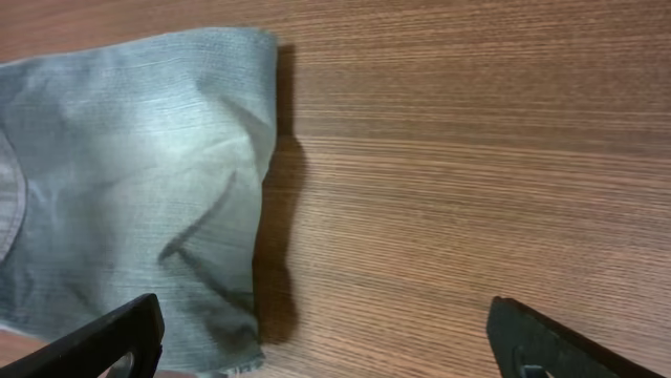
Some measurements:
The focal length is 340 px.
Measured left/right from the fingertips, the denim @ (138, 119) sits 15.2 cm to the left.
Aiming the end effector at the denim @ (138, 119) requires, in the camera image, a move up.
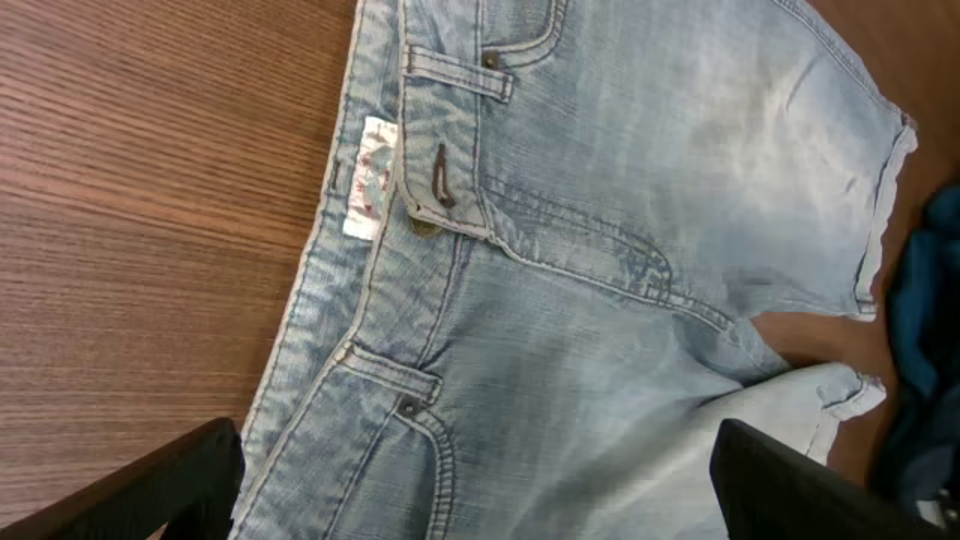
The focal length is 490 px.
Measured left/right from the fingertips, the metal rivet @ (491, 57) sits 0.5 cm to the right.
Aiming the end effector at the metal rivet @ (491, 57) requires, in the camera image, a move up.
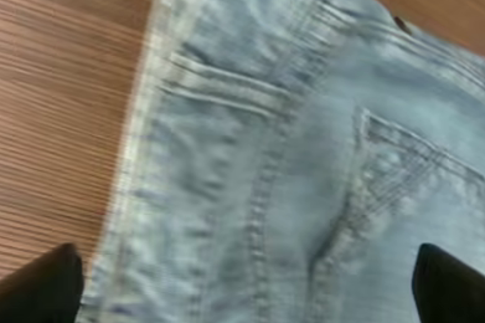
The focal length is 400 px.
Measured left/right from the fingertips, the denim sits 4.8 cm to the right.
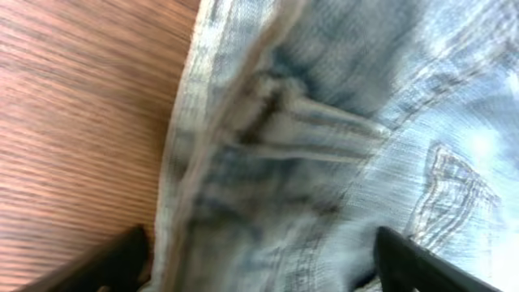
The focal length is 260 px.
Measured left/right from the fingertips, the denim sits 4.4 cm to the right.
